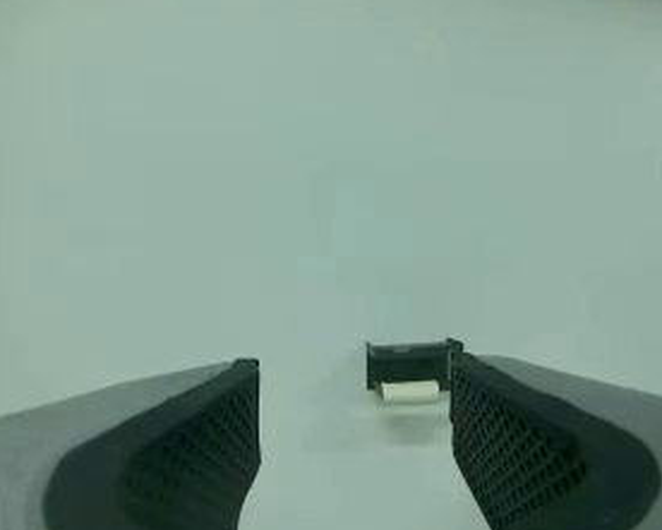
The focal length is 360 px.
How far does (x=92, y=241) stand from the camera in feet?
2.406

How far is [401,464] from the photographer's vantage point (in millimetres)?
765

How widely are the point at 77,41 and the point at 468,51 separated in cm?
110.2

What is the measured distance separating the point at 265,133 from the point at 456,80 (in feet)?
1.696

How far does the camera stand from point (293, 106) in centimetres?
78.5

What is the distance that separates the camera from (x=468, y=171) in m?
0.797

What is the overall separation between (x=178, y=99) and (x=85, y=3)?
500mm

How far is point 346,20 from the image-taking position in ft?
2.676

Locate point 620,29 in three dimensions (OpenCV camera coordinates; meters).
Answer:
(1.071, -0.800, 0.909)

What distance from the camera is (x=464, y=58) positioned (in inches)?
32.80

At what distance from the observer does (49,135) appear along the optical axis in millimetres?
735

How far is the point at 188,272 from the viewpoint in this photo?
74.9 centimetres

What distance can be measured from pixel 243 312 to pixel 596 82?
1210 mm

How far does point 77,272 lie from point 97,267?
5.0cm

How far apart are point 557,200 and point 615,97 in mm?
488

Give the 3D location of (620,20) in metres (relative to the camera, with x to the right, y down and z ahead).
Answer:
(1.097, -0.853, 0.914)

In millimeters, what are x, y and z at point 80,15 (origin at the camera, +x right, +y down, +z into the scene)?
(-740, -671, 757)

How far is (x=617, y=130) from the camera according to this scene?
869 mm
